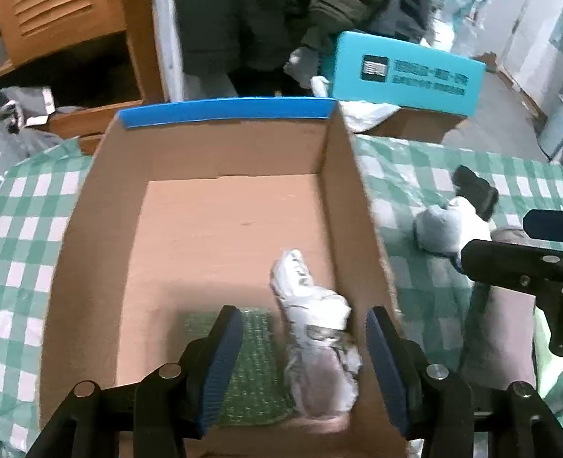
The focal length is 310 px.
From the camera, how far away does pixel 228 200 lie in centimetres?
34.1

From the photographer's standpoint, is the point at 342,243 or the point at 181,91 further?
the point at 181,91

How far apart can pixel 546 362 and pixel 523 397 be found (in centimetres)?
27.3

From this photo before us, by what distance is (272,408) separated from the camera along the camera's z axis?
8.64 inches

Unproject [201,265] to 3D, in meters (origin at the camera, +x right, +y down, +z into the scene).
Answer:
(-0.081, 0.036, 0.299)

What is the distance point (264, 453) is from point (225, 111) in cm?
31.1

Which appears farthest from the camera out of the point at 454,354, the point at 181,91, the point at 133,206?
the point at 181,91

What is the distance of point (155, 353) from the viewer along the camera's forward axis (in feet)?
0.816

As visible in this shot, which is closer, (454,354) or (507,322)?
(507,322)

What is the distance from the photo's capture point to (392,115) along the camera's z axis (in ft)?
1.843

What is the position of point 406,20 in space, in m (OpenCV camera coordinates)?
(0.236, -0.414, 0.456)

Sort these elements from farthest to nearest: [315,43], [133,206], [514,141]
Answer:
[514,141] → [315,43] → [133,206]

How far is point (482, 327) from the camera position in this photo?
24.1 cm

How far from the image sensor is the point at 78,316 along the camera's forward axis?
0.642 ft

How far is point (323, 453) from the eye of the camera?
19.7 cm

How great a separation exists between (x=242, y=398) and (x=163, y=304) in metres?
0.119

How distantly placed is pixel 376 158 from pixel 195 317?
0.914 ft

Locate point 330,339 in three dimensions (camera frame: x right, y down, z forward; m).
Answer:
(0.036, 0.085, 0.219)

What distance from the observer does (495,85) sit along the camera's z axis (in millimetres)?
1332

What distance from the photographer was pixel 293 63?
609 mm

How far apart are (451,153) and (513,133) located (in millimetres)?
1148

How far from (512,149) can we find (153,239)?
4.527 feet

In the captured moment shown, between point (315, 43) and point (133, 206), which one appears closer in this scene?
point (133, 206)
